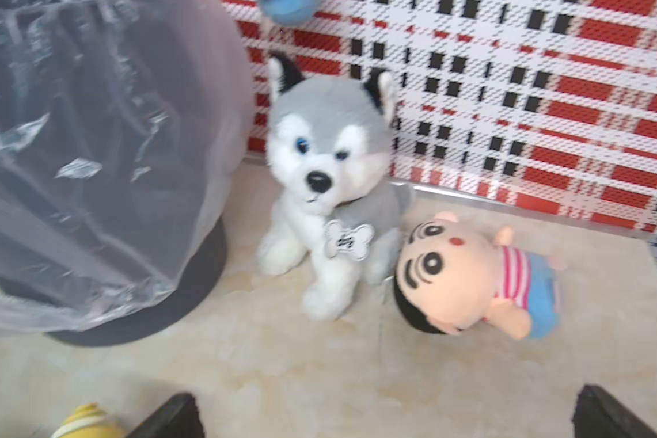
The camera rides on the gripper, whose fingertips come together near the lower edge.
pointing at the plastic-lined grey bin located at (40, 80): required horizontal and vertical move
Measure in cm. -> 17.5 centimetres to the left / 5.2 centimetres up.
How far must I push the gripper forward so the fingertips line up with the plastic-lined grey bin located at (40, 80)? Measure in cm. -> 13.5 centimetres.
